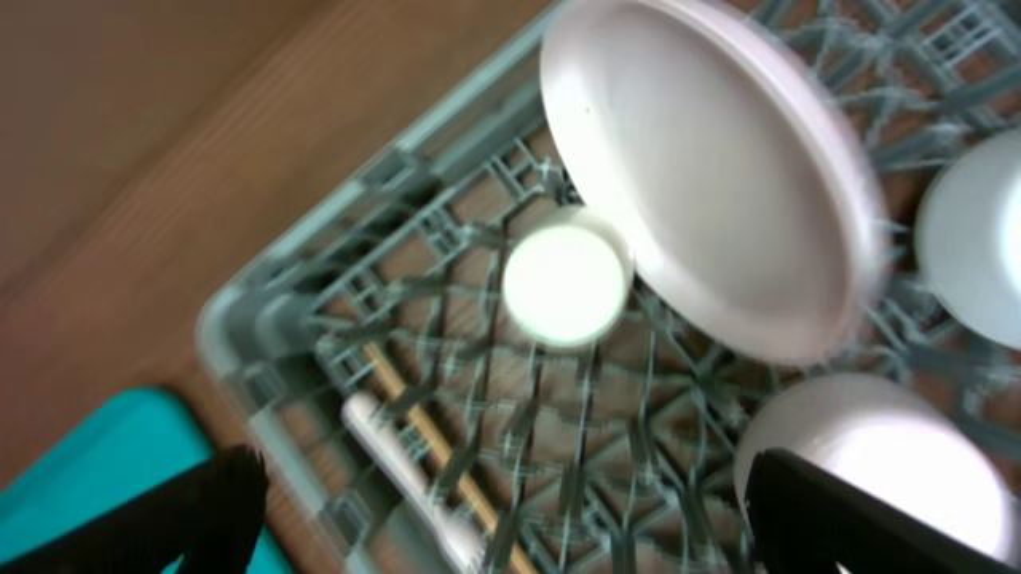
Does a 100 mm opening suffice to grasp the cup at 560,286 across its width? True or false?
True.
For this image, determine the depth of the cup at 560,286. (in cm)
Depth: 24.2 cm.
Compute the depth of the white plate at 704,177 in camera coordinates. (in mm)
Its depth is about 238 mm.
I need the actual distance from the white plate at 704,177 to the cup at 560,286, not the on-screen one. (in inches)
My estimate is 3.3 in.
